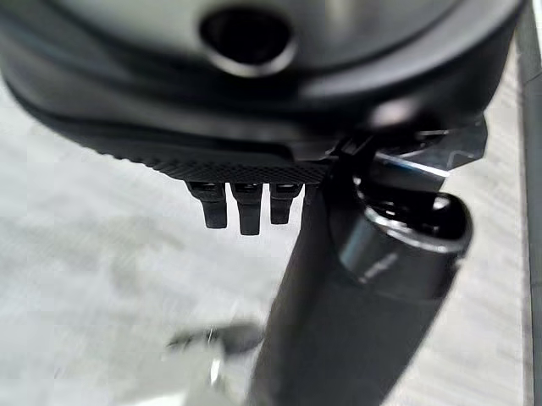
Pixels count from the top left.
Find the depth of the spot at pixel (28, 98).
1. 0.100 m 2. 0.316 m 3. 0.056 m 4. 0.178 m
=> 3. 0.056 m
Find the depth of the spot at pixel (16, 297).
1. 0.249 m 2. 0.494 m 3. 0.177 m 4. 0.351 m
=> 2. 0.494 m
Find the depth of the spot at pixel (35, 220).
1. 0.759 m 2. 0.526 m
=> 2. 0.526 m
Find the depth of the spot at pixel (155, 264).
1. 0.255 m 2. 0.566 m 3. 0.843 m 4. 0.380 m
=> 2. 0.566 m
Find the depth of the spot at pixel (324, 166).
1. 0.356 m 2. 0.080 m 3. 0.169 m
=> 2. 0.080 m
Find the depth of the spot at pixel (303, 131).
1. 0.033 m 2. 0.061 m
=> 2. 0.061 m
